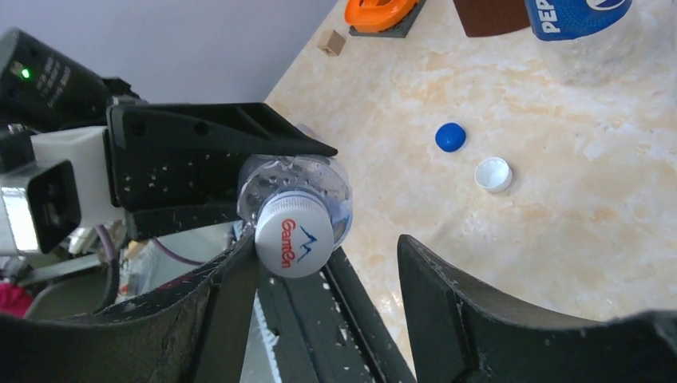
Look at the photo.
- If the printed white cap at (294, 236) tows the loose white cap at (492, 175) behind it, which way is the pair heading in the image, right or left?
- left
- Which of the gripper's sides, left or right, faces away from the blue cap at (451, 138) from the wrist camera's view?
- left
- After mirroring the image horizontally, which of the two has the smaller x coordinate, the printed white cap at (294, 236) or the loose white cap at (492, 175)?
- the loose white cap
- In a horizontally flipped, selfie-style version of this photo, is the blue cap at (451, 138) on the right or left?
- left
